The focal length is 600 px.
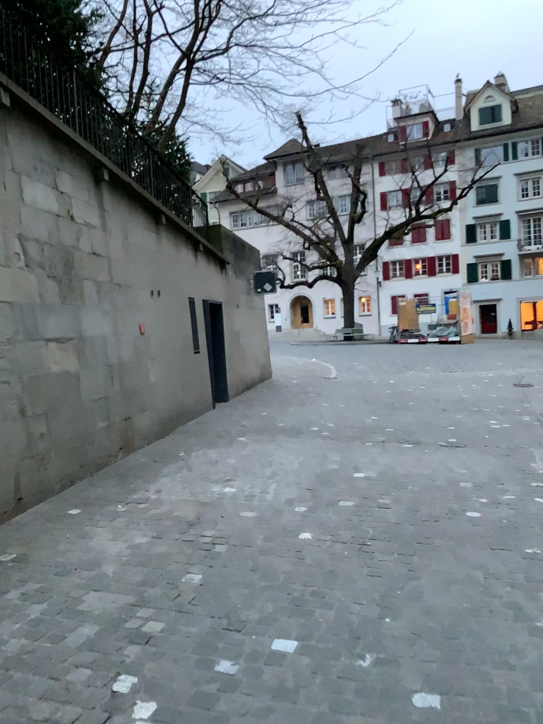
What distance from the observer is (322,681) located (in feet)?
7.40

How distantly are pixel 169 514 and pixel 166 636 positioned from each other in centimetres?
170

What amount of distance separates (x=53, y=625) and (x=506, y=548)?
8.21 ft

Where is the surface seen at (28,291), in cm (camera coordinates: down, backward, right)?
(-51, -491, -196)

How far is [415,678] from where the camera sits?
2.27 metres

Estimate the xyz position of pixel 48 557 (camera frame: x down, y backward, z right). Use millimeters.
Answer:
(1198, -3566, -1311)

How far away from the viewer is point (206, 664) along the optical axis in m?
2.38

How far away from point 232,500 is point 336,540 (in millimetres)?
1128

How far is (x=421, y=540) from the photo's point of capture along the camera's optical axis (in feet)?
12.2

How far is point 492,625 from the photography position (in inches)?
104

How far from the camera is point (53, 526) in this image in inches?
162

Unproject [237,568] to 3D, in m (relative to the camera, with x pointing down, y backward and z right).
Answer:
(1.18, -3.33, -0.18)

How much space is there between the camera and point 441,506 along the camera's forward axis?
4.37 meters

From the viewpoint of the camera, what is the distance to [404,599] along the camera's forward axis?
2916 millimetres

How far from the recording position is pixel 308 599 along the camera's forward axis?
9.63 ft

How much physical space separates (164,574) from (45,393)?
7.56 ft
